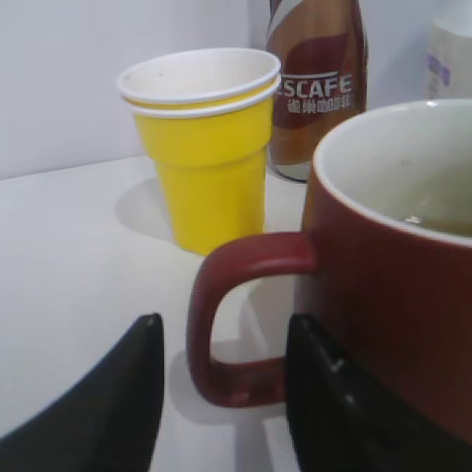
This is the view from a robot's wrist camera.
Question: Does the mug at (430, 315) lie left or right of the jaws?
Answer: right

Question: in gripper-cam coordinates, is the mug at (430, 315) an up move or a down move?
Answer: up

